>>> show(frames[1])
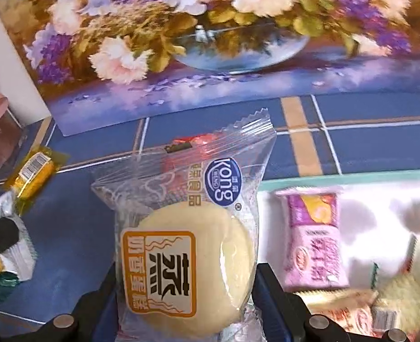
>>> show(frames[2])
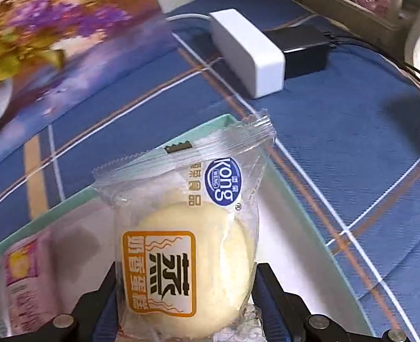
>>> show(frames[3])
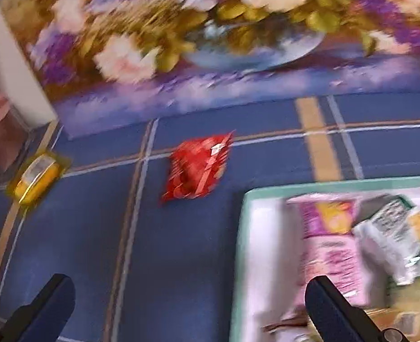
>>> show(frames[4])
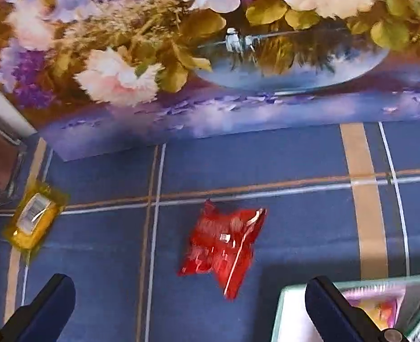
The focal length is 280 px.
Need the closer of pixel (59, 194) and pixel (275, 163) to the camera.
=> That's pixel (275, 163).
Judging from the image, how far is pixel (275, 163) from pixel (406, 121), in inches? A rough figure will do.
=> My estimate is 6 inches.
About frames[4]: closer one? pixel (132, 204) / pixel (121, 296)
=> Pixel (121, 296), I think.
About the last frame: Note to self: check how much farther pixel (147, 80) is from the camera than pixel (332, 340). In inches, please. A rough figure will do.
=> I'd say 6 inches.
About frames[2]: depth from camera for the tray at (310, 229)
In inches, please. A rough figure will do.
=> 7 inches, roughly.
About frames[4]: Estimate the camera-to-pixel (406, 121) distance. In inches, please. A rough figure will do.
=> That's 9 inches.
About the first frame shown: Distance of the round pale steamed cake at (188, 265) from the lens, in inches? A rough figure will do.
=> I'd estimate 3 inches.
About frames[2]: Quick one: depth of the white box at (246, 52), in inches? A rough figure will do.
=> Close to 9 inches.
